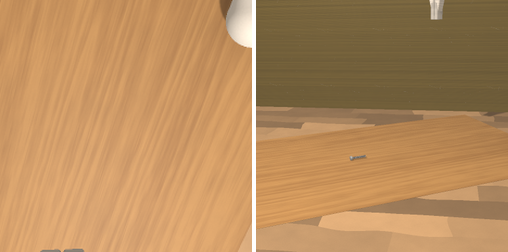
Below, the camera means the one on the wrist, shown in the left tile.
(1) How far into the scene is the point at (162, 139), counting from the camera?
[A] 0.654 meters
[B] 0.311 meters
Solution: B
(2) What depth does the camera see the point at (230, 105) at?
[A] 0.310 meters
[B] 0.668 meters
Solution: A
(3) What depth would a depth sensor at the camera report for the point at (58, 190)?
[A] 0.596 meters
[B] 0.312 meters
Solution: B
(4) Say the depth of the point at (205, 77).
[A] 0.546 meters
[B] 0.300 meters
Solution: B
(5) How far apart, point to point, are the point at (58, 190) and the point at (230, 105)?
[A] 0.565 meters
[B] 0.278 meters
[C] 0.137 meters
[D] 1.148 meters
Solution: C
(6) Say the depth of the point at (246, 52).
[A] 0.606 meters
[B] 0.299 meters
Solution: B
